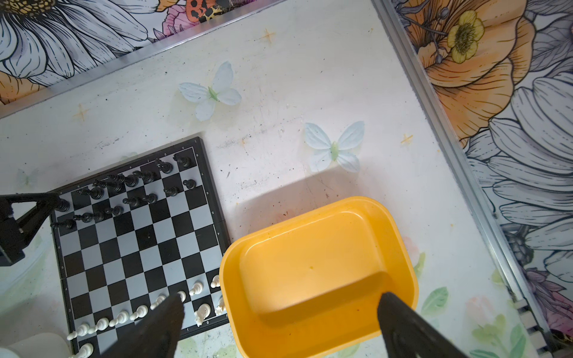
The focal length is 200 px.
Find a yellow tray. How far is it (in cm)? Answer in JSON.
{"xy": [309, 263], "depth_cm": 32.5}
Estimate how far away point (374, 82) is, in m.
0.360
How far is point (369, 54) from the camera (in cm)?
36.7
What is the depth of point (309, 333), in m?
0.293
